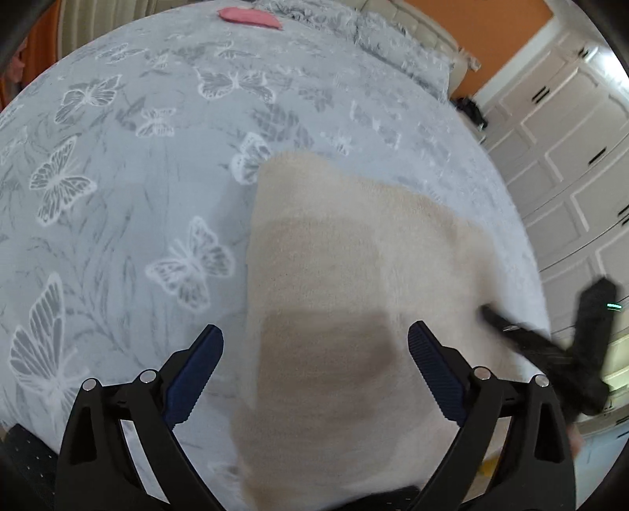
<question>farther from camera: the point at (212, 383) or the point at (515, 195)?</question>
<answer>The point at (515, 195)</answer>
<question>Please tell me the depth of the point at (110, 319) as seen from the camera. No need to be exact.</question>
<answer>13 centimetres</answer>
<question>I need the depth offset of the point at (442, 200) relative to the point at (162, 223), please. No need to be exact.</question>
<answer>23 centimetres</answer>
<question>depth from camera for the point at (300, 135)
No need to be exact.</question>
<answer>31 centimetres</answer>
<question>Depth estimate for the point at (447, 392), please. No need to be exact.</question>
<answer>7 centimetres</answer>
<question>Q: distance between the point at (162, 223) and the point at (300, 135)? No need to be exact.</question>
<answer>23 centimetres</answer>
